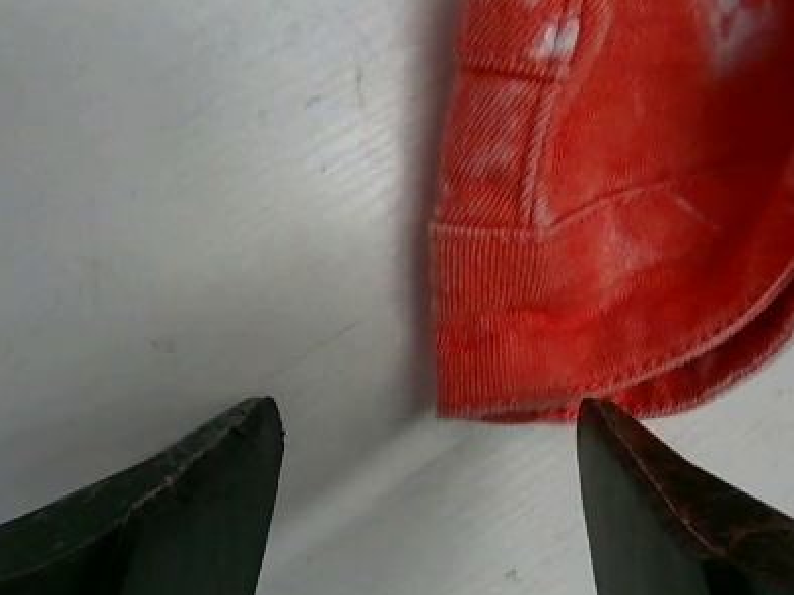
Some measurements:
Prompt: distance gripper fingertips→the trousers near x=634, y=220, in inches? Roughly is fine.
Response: It's 2 in.

